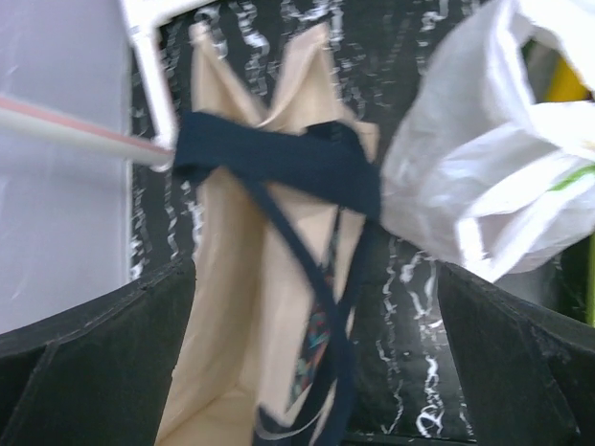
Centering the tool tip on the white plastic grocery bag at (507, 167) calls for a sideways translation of 12 cm to the right.
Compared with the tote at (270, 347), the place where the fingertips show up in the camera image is higher.
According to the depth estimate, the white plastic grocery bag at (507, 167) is 27 cm from the camera.
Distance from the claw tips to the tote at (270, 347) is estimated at 13 cm.
